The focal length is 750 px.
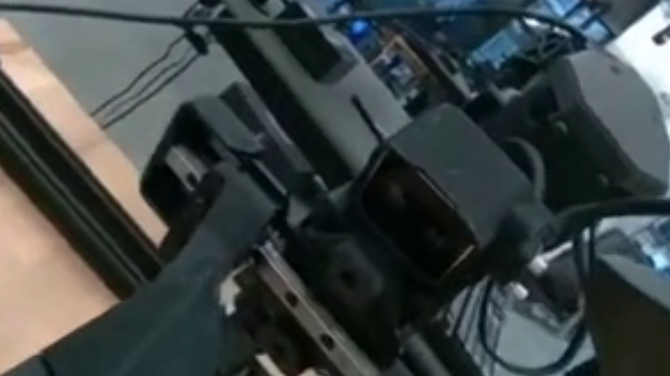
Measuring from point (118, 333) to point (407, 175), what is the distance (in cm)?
17.5

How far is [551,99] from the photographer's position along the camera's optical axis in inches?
11.21

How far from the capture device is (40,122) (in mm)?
663

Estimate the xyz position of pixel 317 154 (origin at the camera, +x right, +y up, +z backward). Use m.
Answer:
(-0.023, 0.044, -0.960)

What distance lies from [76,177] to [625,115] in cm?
50.4

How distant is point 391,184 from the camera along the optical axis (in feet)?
0.840

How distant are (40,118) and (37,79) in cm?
8.5

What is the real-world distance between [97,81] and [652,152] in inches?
107.86

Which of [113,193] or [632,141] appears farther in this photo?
[113,193]

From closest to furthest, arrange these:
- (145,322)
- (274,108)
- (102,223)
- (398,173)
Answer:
1. (145,322)
2. (398,173)
3. (102,223)
4. (274,108)

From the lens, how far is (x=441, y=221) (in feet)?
0.815

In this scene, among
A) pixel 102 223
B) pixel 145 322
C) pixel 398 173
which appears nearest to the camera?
pixel 145 322

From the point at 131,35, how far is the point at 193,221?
3.256m

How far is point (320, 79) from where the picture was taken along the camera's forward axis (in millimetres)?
1042

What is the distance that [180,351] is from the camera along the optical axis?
0.088 metres

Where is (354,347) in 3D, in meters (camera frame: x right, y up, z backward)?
(0.007, -0.057, -0.271)

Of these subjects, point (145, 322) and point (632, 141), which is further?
point (632, 141)

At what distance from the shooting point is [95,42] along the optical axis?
299.0 centimetres

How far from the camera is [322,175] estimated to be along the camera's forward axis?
37.74 inches

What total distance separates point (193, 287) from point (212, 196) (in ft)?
0.554

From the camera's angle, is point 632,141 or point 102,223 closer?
point 632,141

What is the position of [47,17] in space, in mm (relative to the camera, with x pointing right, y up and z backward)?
(-1095, 650, -2777)

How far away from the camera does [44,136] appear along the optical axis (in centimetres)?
65.5
